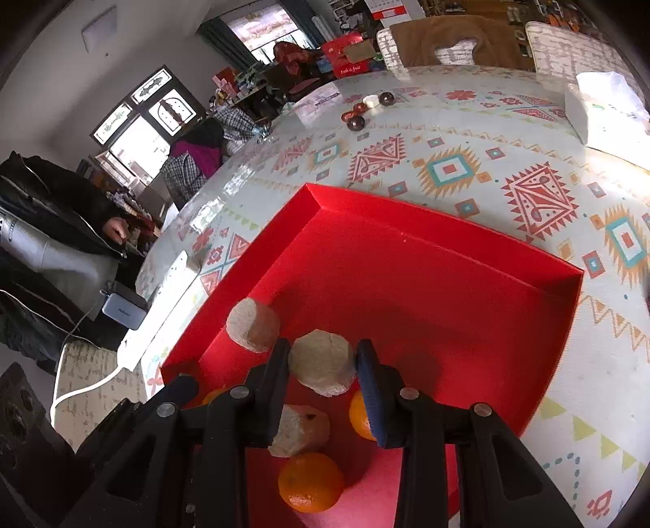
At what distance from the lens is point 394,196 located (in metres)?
0.210

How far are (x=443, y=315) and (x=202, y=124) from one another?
109.4cm

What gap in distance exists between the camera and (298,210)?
0.230m

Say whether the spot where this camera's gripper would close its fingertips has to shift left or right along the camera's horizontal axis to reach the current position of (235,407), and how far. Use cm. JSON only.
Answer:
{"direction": "left", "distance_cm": 2.8}

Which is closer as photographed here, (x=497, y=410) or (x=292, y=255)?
(x=497, y=410)

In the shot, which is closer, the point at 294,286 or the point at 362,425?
the point at 362,425

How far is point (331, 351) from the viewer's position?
0.105 metres

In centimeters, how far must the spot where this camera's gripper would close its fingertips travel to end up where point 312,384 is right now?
2.5

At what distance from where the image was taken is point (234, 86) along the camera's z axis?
2.818 metres

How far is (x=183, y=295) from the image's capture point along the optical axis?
312mm

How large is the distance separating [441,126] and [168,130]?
511.2 cm

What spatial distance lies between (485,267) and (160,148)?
16.993 feet

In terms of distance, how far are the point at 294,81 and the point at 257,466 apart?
367.7 cm

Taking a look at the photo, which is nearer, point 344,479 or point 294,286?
point 344,479

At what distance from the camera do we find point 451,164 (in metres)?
0.195

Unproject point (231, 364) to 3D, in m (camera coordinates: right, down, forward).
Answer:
(-0.077, 0.072, 0.196)

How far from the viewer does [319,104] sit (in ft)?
1.636

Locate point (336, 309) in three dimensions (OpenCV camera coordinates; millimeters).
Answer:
(11, 21, 175)

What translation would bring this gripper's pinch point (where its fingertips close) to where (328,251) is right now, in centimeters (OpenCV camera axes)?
(0.5, -6.1, 7.9)

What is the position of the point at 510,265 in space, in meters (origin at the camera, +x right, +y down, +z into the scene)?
(0.110, -0.009, 0.114)

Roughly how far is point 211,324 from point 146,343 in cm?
18.8

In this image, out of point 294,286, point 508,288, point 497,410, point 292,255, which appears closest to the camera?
point 497,410

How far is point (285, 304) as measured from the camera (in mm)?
201

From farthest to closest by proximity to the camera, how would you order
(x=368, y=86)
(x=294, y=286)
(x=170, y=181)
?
(x=170, y=181)
(x=368, y=86)
(x=294, y=286)

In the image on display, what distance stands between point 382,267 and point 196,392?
0.155m

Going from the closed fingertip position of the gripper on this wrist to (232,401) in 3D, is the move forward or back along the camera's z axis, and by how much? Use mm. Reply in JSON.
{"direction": "back", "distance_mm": 59}

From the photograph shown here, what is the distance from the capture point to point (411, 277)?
15.8 centimetres
